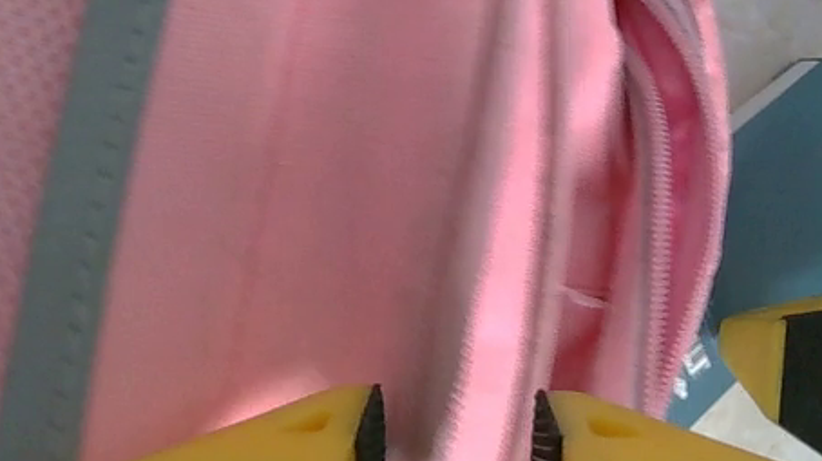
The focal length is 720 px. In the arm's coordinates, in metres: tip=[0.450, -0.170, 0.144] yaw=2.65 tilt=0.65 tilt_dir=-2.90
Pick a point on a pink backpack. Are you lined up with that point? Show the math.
Pink backpack: pixel (308, 78)
Going straight down, the gripper lands at: (243, 267)
Gap right in the image ≈ 0.002 m
Gap up in the image ≈ 0.050 m
Image right, in the arm's axes = (cos(yaw), sin(yaw)) = (cos(2.65), sin(2.65)) = (-0.882, 0.472)
Image up, in the arm's axes = (-sin(yaw), cos(yaw)) = (-0.472, -0.882)
Move = gap right * image right + gap up * image up = 0.002 * (-0.882, 0.472) + 0.050 * (-0.472, -0.882) = (-0.025, -0.043) m
New position = tip + move = (0.450, -0.170) + (-0.025, -0.043) = (0.425, -0.213) m
Distance to move = sqrt((-0.025)^2 + (-0.043)^2) = 0.050 m
Lined up (within 0.02 m)? 0.050 >= 0.02, so no
